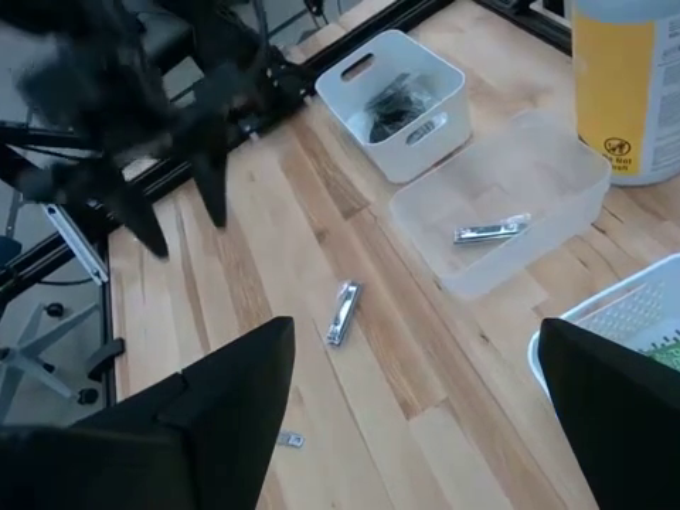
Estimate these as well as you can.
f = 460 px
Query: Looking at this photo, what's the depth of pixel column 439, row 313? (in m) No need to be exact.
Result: 0.46 meters
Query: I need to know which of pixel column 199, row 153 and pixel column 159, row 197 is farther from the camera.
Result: Pixel column 159, row 197
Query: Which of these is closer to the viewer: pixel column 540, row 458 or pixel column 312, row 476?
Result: Pixel column 540, row 458
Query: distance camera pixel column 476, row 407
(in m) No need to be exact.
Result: 0.40 meters
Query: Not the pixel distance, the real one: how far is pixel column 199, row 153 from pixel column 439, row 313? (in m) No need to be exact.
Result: 0.27 meters
